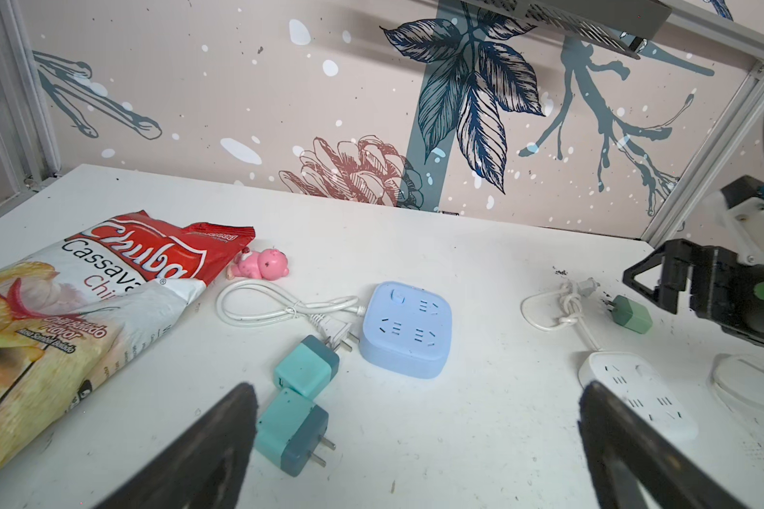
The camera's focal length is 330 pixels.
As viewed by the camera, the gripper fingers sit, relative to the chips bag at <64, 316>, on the right.
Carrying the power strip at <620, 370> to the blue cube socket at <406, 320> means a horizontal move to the left in the frame.
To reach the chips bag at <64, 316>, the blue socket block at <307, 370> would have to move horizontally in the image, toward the left.
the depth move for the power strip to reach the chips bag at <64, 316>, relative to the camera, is closer
